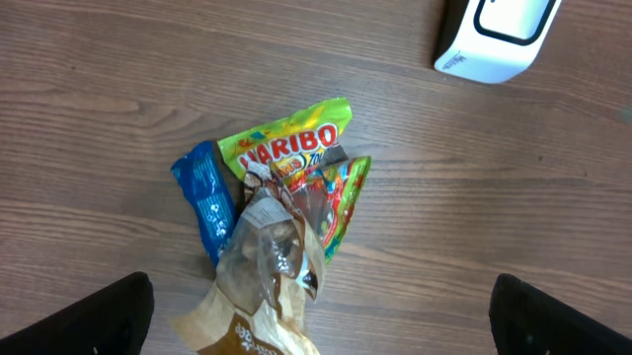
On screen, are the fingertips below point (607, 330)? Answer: No.
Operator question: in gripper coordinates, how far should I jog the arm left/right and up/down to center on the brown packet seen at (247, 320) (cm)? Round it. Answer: In the end effector's frame, pointing the fingers straight at the brown packet seen at (247, 320) calls for a shift of 6 cm to the left and 16 cm down.
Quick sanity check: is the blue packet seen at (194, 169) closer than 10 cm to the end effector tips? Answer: No.
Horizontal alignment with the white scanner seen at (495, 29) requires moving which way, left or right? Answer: It's right for the white scanner seen at (495, 29).
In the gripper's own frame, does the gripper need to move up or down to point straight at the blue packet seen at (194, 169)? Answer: To aim directly at the blue packet seen at (194, 169), the end effector must shift, in its own frame, down.
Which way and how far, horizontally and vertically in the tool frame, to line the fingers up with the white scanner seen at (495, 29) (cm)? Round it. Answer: Move the gripper 17 cm to the right and 7 cm up.
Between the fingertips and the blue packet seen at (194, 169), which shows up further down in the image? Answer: In the image, the fingertips appear further down.
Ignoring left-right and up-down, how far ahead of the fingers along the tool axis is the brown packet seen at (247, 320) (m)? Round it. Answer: About 0.12 m.
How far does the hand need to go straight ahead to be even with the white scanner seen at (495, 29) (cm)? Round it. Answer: Around 27 cm to go.
